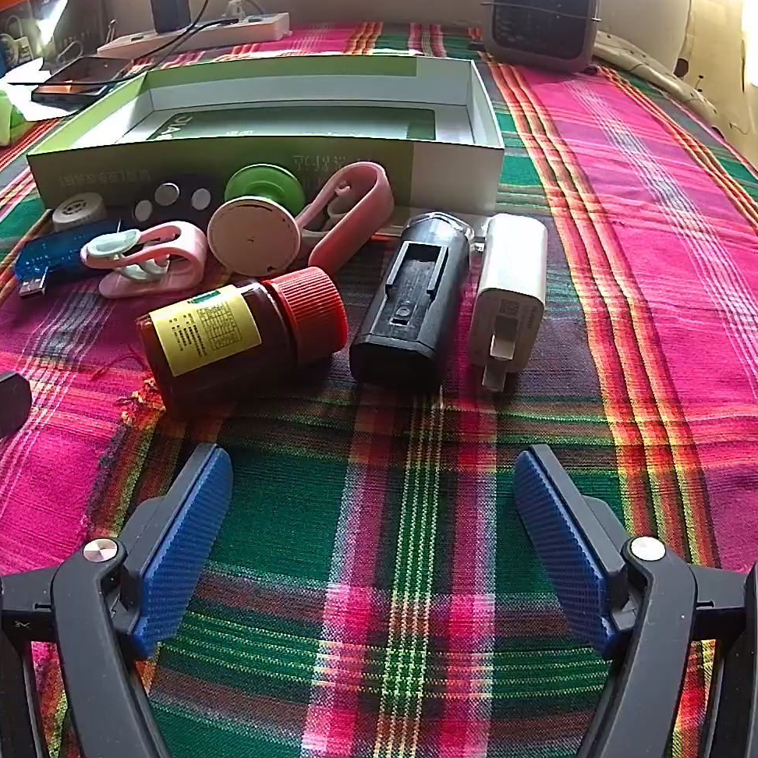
Q1. If one sentence says the pink clip is not left of centre and another says the pink clip is not right of centre, which sentence is wrong, the first or the second?
A1. The first

Q2. If the image were flipped vertically, which would be further left, the red cap at pixel (311,313) or the pink clip?
A2. The pink clip

Q3. Is it false that the white charger sits left of the photo's centre?
A3. Yes

